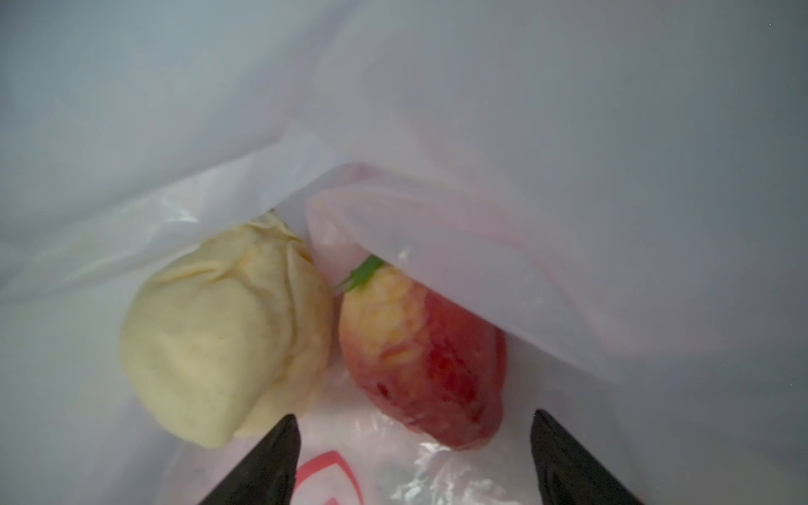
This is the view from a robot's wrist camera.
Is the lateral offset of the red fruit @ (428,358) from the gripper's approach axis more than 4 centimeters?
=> nope
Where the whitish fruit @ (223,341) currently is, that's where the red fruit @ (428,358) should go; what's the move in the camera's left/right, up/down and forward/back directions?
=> left 7.0 centimeters; up 0.4 centimeters; forward 0.3 centimeters
